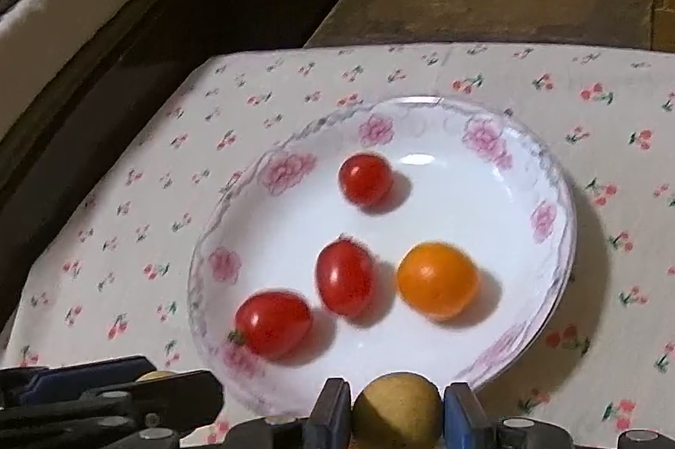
| the tomato near (275, 319) real width | 1.2 in |
